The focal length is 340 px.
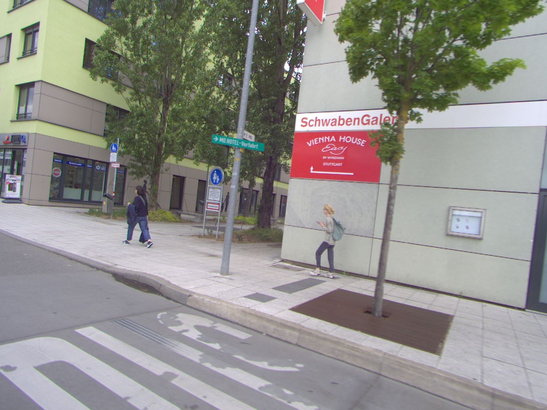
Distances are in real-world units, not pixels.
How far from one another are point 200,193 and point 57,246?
1979 centimetres

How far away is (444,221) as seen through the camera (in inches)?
278

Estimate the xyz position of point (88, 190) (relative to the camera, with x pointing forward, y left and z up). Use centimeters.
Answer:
(2347, 1268, 95)

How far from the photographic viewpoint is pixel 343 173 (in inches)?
328

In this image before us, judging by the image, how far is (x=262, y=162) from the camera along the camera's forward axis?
15041 millimetres

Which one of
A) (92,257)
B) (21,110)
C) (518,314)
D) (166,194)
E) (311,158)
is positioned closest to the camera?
(518,314)

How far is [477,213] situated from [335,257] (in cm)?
300

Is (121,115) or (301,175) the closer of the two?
(301,175)

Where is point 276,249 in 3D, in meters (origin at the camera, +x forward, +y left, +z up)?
(12.14, -0.10, -1.54)

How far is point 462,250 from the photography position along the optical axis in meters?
6.85

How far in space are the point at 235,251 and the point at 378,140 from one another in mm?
6378

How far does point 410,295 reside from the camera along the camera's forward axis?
664cm

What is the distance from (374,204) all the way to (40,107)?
17.7 metres

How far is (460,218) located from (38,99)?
64.9ft

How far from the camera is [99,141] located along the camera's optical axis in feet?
65.9

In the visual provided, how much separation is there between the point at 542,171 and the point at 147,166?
17336mm

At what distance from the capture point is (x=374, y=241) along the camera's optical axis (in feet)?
25.6

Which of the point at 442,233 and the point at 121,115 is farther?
the point at 121,115

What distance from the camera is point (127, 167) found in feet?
59.0

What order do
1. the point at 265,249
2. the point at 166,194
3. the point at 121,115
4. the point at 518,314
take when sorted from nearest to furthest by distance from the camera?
the point at 518,314 < the point at 265,249 < the point at 121,115 < the point at 166,194

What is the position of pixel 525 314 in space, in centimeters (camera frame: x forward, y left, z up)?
(607, -466, -194)

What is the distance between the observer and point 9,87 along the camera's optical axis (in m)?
19.4
